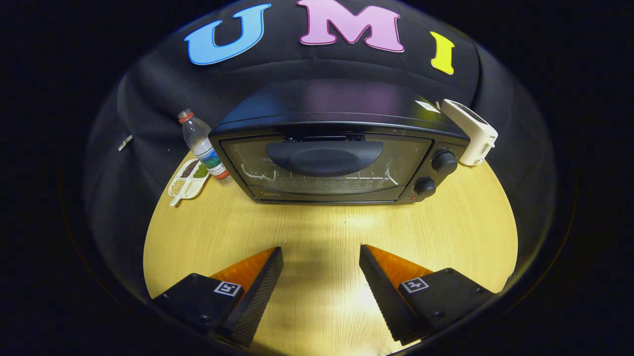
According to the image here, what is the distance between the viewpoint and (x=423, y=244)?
0.697 ft

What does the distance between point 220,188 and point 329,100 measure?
28.3 cm

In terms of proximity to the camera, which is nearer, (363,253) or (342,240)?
(363,253)

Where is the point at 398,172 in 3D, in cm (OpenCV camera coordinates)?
(8.9, -1.5, 17.2)

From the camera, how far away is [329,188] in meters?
0.206

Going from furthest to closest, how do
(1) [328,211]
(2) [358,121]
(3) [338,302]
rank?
1. (1) [328,211]
2. (3) [338,302]
3. (2) [358,121]

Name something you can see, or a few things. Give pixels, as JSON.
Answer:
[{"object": "red cap", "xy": [186, 116]}, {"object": "black toaster oven", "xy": [337, 148]}, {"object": "white toaster", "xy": [473, 132]}]

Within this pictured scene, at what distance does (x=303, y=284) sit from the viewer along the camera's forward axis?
0.185 m

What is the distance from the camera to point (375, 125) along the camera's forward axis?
0.397ft

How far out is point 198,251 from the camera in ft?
0.672

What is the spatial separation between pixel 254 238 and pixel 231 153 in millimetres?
153

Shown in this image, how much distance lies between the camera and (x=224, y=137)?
0.132 m

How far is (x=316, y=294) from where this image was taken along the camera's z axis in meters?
0.175

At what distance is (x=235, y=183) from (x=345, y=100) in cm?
26.7

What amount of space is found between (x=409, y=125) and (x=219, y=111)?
675 mm

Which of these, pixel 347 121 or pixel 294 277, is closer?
pixel 347 121

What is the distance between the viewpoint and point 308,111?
0.136 meters

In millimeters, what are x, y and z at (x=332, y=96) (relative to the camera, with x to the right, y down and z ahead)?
(13, -120, 166)
